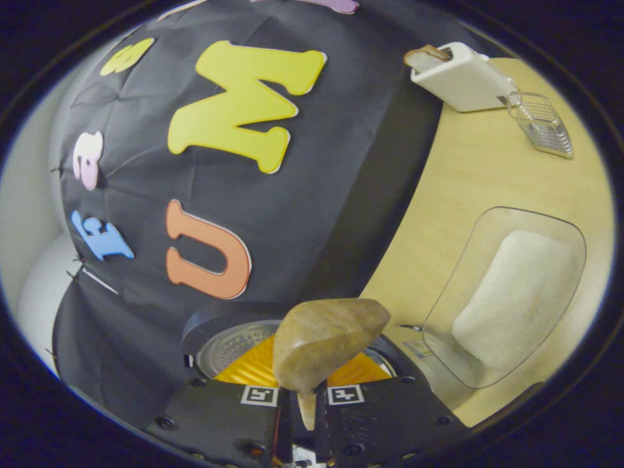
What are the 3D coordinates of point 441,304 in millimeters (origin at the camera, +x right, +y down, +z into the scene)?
(246, 141, 329)

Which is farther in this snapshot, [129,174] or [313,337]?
[129,174]

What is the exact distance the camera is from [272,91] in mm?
354

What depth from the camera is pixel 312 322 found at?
7.4 centimetres

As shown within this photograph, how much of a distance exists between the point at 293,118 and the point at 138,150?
1.255ft

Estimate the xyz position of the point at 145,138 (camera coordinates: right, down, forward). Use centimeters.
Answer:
(-39.0, -27.8, 34.9)

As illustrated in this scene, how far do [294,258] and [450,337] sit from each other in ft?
1.323

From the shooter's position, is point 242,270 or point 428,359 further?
point 242,270

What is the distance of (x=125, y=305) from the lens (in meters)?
0.497

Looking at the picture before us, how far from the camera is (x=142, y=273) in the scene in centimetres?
47.0

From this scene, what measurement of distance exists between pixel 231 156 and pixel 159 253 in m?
0.339

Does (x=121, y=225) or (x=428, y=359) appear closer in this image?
(x=428, y=359)

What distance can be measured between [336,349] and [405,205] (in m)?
0.528

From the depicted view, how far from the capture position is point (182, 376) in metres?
0.586

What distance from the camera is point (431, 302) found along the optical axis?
0.354 metres

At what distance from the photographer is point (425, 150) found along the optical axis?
0.461m

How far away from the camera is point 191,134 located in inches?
14.54
